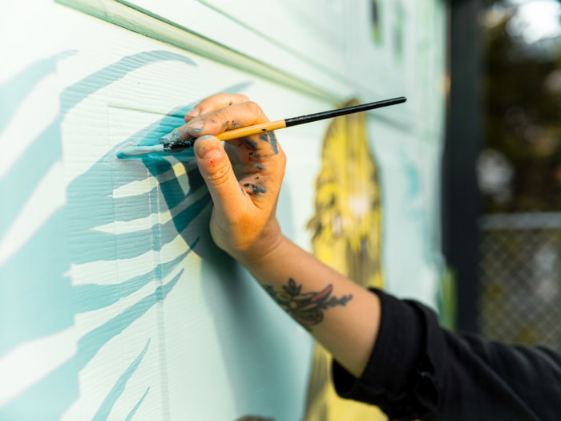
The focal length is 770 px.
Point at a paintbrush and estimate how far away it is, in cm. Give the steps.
Location: (254, 130)
Edges: (117, 154), (405, 99)
Size in the image = √((405 − 117)² + (154 − 99)²) = 293 px
True size ≈ 17.5 cm
Depth = focal length × true size / size in the image = 770 × 17.5 / 293 = 46.0 cm
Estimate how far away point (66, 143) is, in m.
0.413
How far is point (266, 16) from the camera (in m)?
0.595
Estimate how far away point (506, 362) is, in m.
0.606
